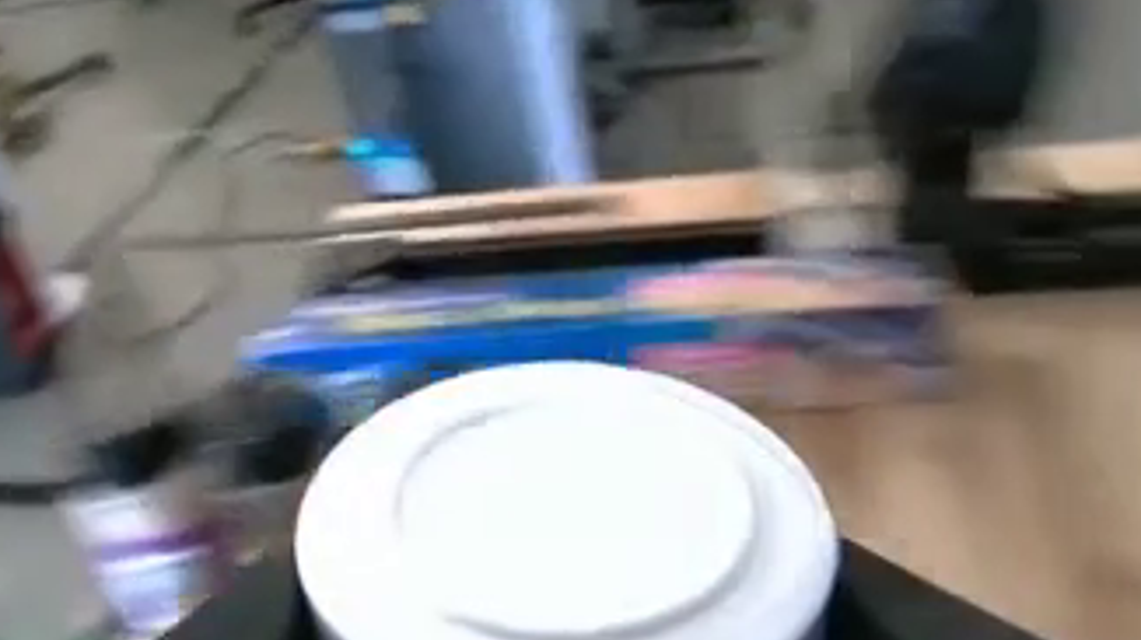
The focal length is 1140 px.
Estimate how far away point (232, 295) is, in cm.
257.0
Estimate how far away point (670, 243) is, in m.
0.668
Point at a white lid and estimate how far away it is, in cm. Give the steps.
Position in the image: (572, 543)
Edges: (299, 540), (834, 540)
Span in pixels = 834 - 299 = 535 px
True span ≈ 4.4 cm
Depth = focal length × true span / span in pixels = 1140 × 4.4 / 535 = 9.4 cm
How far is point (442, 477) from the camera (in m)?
0.100
